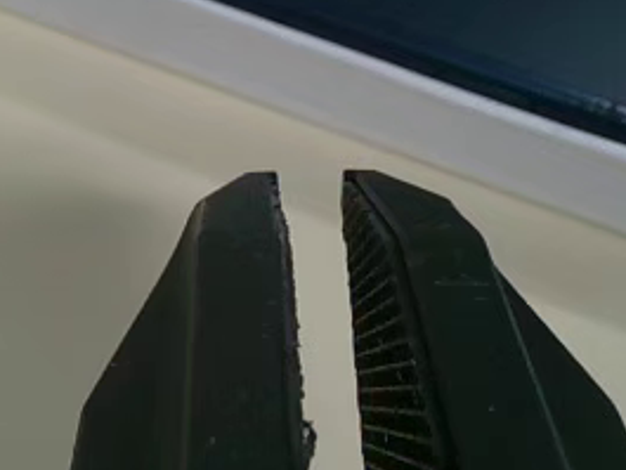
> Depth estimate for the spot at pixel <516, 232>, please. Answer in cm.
Somewhere near 16.5 cm.
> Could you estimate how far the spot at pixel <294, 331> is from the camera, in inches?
About 2.8 in.
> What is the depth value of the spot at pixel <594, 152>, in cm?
It's roughly 15.7 cm from the lens.
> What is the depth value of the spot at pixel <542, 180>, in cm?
16.5 cm.
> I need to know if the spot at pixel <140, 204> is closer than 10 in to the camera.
Yes
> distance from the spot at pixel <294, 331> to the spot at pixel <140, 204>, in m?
Estimated: 0.086 m.
